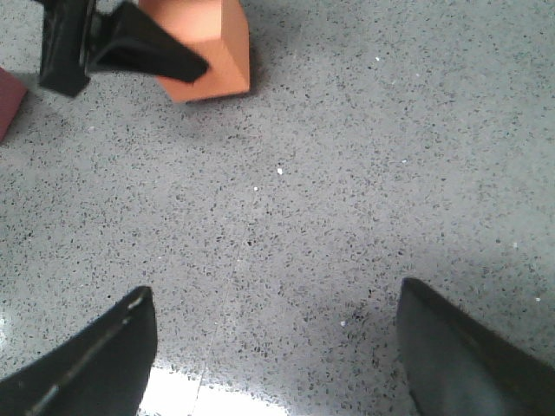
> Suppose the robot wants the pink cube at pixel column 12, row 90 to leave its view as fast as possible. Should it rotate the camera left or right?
right
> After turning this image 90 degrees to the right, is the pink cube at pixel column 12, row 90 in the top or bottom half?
top
